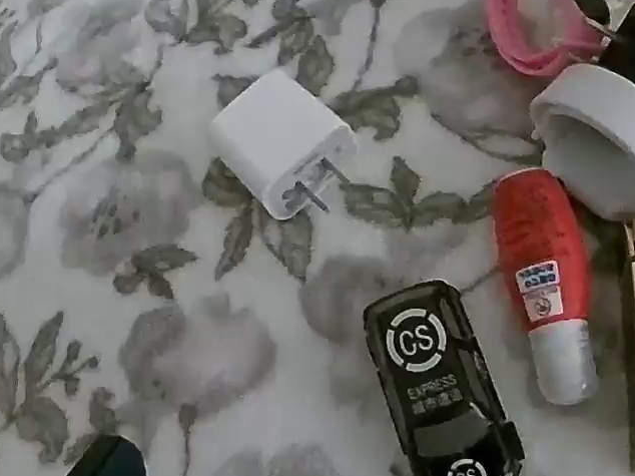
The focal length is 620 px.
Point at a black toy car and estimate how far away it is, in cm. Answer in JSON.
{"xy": [443, 409], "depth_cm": 16.9}
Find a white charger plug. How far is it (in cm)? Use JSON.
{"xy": [279, 147], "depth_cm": 20.9}
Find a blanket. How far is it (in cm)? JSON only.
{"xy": [102, 177], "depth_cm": 25.2}
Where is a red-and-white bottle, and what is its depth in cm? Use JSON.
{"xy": [541, 281], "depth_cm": 18.2}
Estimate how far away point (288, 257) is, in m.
0.221
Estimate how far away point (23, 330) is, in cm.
23.2
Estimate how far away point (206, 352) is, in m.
0.213
